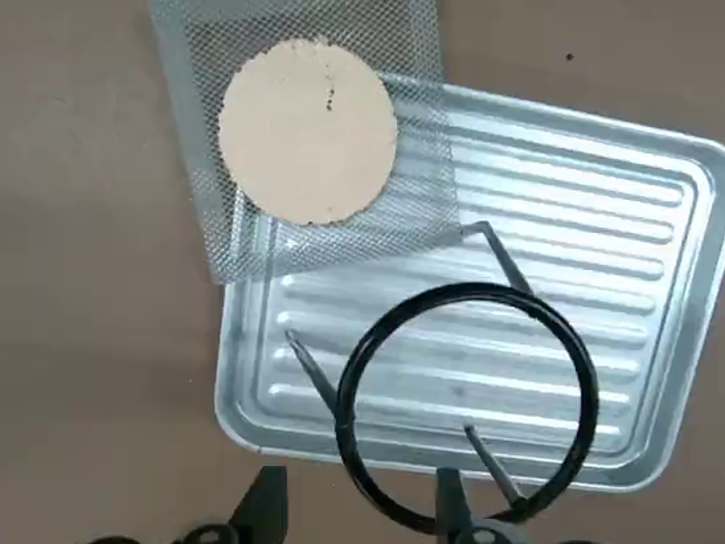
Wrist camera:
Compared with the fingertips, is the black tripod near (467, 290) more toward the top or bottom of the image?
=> top
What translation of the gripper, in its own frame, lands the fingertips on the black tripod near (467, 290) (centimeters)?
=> 3.1 centimetres to the right; 6.1 centimetres up; 0.2 centimetres forward
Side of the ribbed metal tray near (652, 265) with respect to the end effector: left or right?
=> right
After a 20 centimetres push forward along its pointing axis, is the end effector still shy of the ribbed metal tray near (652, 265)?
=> no
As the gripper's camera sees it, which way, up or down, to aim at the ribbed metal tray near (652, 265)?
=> up
